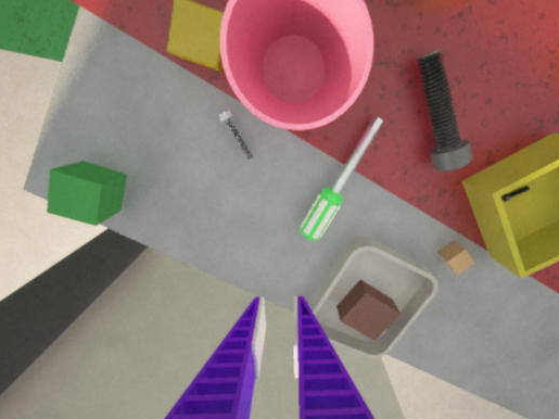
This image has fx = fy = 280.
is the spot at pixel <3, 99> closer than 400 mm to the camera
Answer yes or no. no
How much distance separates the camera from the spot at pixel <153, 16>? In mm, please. 218 mm
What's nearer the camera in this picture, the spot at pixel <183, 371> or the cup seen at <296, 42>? the cup seen at <296, 42>
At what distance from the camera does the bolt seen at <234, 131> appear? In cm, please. 24.0 cm
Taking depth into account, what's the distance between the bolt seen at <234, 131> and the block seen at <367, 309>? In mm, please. 213 mm
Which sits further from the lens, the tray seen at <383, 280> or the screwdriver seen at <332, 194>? the tray
